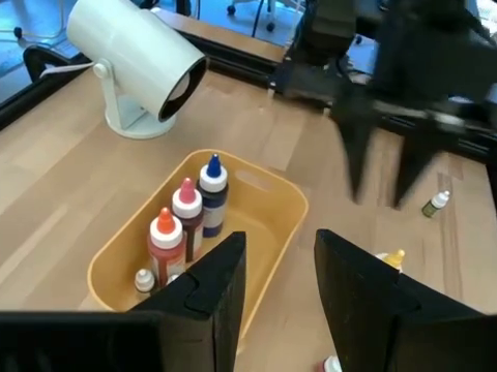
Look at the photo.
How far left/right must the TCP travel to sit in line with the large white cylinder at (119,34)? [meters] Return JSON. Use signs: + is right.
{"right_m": -0.168}
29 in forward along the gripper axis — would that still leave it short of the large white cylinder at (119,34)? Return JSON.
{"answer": false}
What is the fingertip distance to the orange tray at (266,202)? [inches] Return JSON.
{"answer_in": 11.5}
